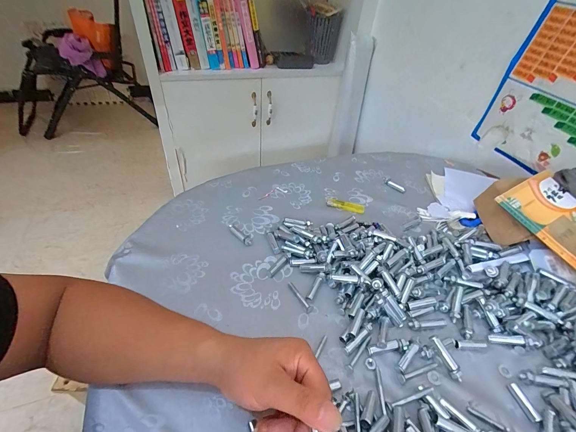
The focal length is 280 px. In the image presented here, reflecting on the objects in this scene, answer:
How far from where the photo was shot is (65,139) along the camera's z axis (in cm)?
197.5

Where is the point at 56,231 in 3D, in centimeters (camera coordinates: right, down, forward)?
(-115.0, 7.6, 139.9)

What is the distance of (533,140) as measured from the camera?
646 millimetres

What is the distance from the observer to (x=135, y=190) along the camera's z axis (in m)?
1.699

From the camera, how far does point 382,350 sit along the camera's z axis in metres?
0.360

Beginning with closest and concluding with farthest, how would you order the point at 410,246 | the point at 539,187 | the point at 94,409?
the point at 94,409 → the point at 410,246 → the point at 539,187

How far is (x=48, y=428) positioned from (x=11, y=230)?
96.3 cm

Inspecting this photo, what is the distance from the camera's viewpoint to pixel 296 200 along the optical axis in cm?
58.0

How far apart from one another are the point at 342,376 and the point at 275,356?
0.433 ft

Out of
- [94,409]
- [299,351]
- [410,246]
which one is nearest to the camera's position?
[299,351]

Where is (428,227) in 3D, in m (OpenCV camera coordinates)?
(0.272, 0.022, 0.546)

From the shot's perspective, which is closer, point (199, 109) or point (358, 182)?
point (358, 182)

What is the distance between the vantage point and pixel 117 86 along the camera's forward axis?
6.224ft

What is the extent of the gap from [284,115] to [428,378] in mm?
1072

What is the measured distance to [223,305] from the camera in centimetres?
39.7

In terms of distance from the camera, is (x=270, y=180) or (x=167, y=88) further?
(x=167, y=88)

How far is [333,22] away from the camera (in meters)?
1.129

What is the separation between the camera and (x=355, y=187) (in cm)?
63.0

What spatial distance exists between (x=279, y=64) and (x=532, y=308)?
1.072 meters

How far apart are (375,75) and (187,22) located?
737mm

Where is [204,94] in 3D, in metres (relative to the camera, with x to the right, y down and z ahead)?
(-0.305, -0.445, 1.024)

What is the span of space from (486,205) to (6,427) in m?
1.443

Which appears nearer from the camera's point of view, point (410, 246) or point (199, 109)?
point (410, 246)
